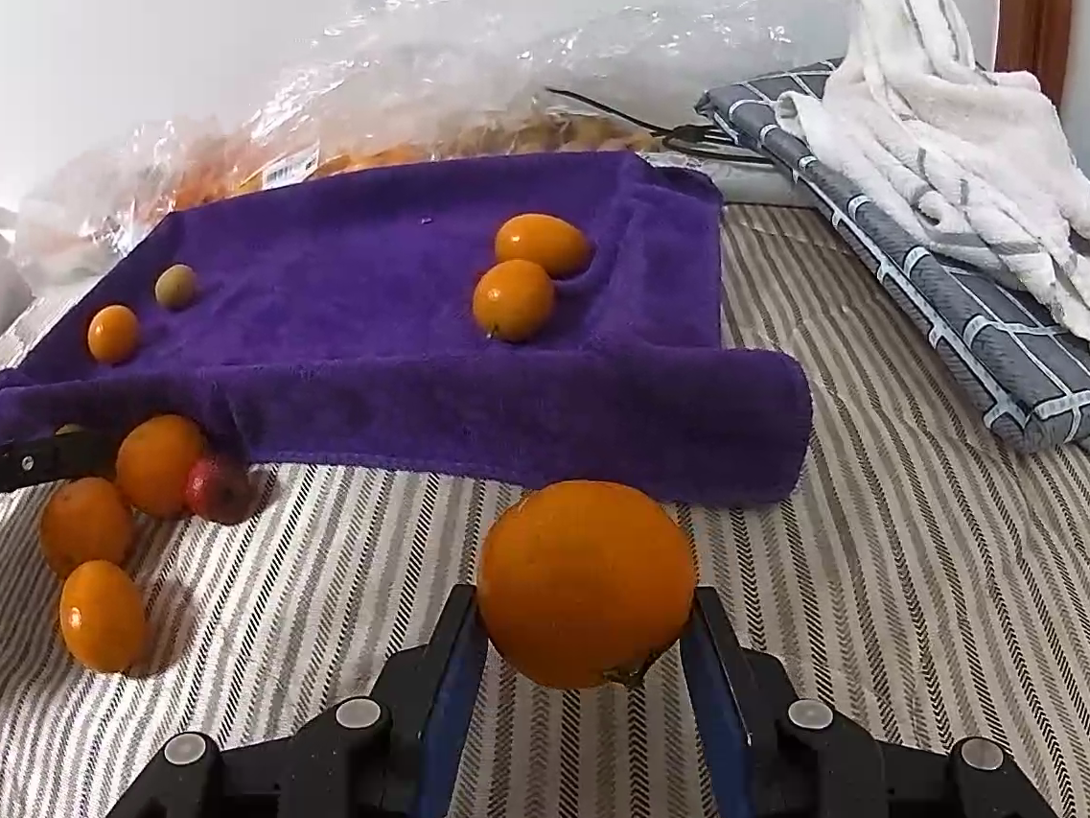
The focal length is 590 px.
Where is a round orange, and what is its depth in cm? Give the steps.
Position in the image: (588, 583)
Edges: (476, 595), (697, 572)
Size in pixels = sqrt((697 - 476)^2 + (595 - 572)^2) = 222 px
True size: about 3.9 cm
Depth = focal length * true size / size in pixels = 590 * 3.9 / 222 = 10.4 cm
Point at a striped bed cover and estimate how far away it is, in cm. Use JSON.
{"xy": [957, 615], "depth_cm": 13.9}
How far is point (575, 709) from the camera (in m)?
0.132
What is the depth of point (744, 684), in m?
0.080
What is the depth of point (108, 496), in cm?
15.8
